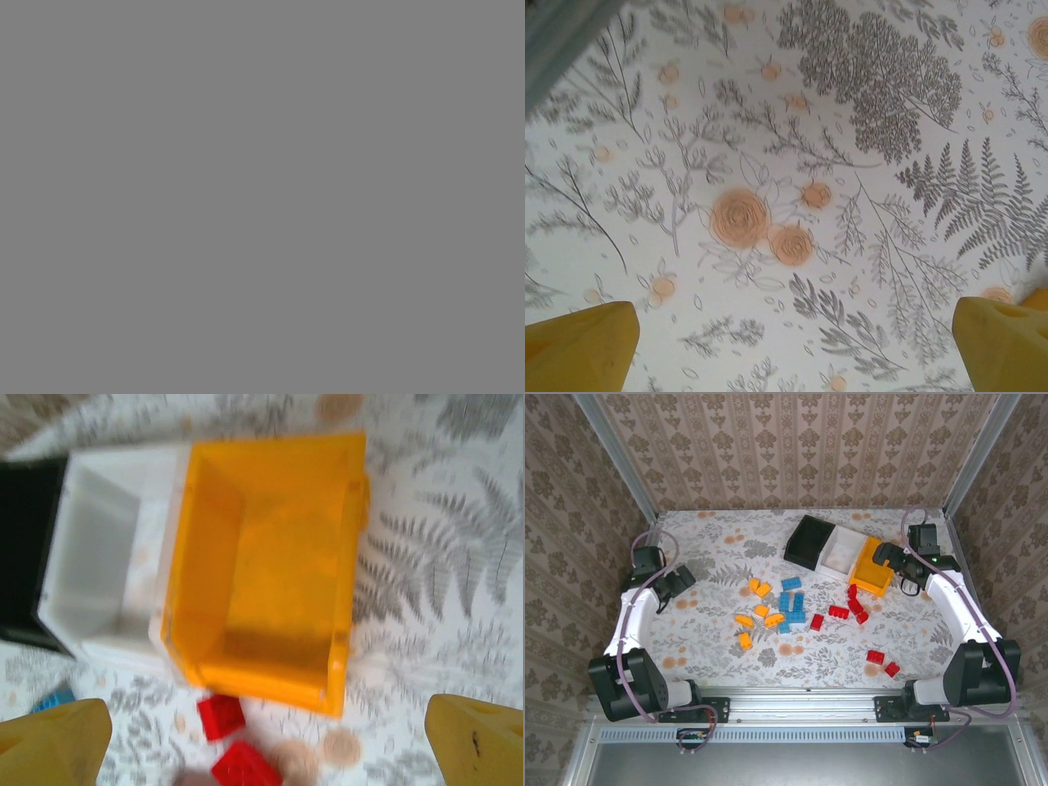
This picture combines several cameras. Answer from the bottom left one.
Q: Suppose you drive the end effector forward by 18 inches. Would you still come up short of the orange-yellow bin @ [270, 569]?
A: No
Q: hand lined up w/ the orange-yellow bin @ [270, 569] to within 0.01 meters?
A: No
